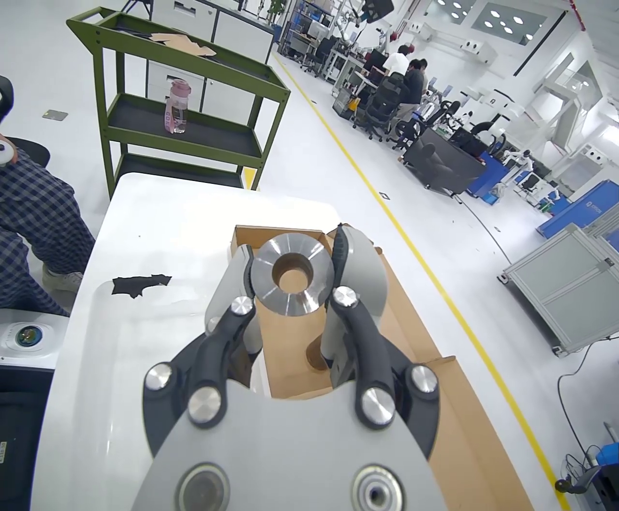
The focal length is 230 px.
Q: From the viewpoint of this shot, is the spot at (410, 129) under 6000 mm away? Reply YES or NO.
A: YES
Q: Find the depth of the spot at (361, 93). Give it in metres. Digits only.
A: 3.727
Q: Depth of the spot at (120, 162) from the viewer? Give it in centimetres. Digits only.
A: 110.2
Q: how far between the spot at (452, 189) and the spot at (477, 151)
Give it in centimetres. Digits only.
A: 59.0
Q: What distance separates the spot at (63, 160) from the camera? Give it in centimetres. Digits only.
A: 114.8
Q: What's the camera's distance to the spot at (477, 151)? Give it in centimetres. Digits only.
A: 308.3
